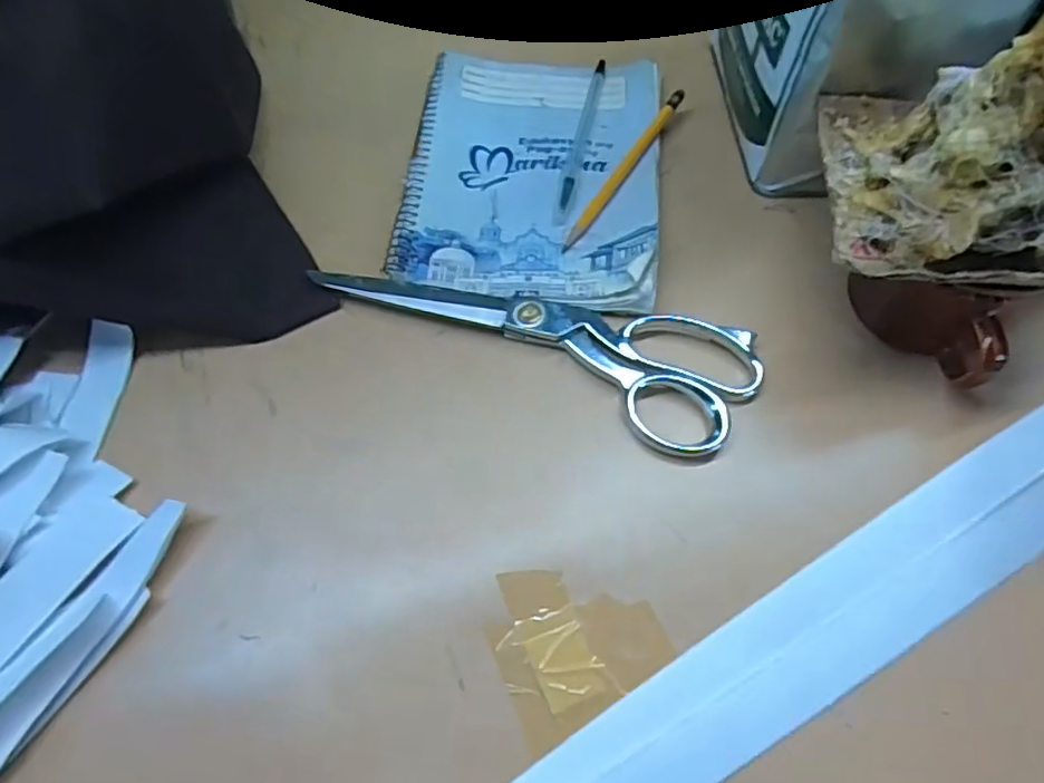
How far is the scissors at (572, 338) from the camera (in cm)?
35.8
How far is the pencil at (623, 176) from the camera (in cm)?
40.6
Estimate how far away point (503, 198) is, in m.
0.40
